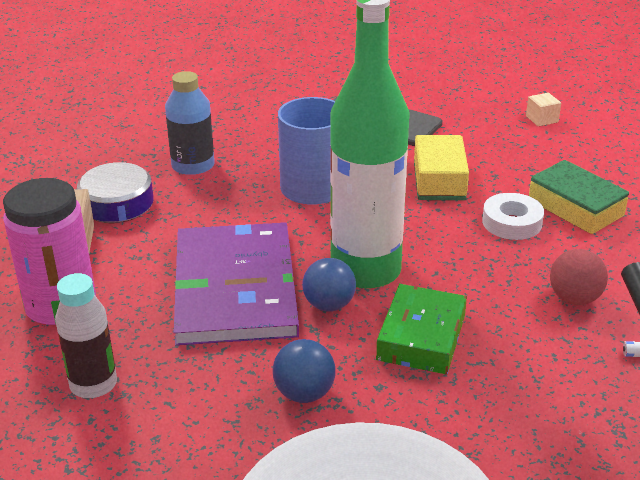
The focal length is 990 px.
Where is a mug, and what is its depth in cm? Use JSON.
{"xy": [305, 149], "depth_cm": 111.8}
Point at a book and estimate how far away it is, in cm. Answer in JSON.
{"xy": [234, 284], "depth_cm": 101.1}
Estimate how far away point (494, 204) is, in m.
1.124
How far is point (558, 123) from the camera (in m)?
1.317
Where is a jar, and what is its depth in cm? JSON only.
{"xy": [45, 242], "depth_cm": 92.1}
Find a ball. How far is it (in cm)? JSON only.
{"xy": [329, 284], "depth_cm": 96.6}
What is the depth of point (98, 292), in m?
1.028
